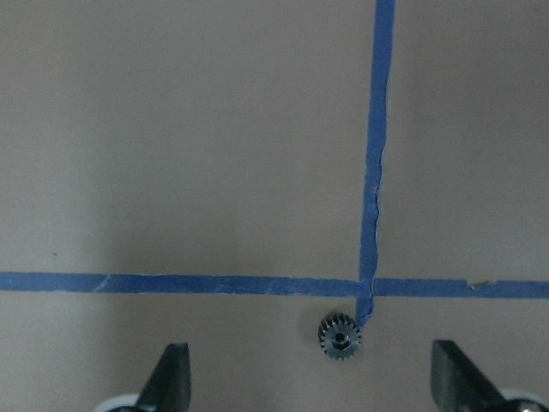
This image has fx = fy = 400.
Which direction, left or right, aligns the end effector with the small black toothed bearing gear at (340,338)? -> right
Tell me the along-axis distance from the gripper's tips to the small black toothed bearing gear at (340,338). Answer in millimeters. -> 49
